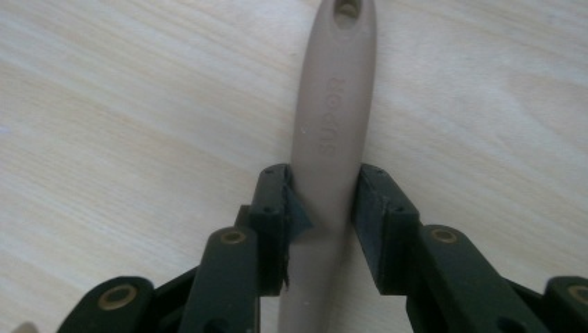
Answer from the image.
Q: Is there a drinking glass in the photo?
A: No, there is no drinking glass in view.
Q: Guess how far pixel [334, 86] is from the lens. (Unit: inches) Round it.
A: Around 3 inches.
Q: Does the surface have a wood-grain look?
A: Yes, the surface has a light wood-grain pattern.
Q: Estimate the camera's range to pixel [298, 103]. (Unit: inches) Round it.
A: Maybe 3 inches.
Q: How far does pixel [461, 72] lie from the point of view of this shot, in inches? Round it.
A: Depth: 4 inches.
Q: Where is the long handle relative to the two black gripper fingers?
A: Between the two gripper fingers
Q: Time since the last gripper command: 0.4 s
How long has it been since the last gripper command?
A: 0.4 seconds
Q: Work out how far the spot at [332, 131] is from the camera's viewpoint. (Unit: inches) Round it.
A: About 3 inches.
